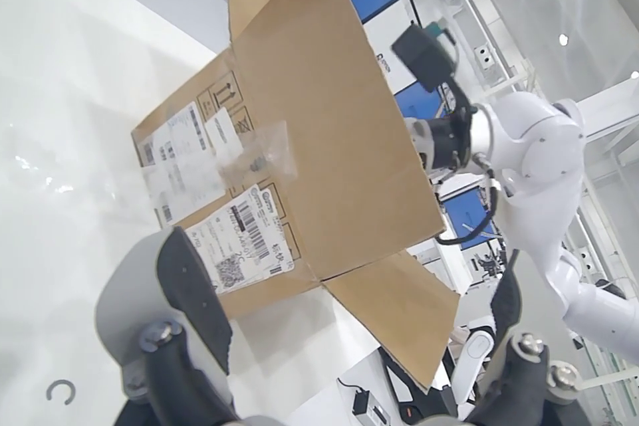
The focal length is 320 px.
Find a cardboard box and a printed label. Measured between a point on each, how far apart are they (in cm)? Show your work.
Cardboard box: at (284, 161), depth ≈ 26.8 cm
Printed label: at (240, 242), depth ≈ 29.4 cm
Offset across the image ≈ 8.3 cm
Depth offset = 29.4 − 26.8 = 2.6 cm
Distance = √(offset across the image² + depth offset²) = √(8.3² + 2.6²) = 8.7 cm
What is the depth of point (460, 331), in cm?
251.9
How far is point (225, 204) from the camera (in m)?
0.30
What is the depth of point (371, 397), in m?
1.65
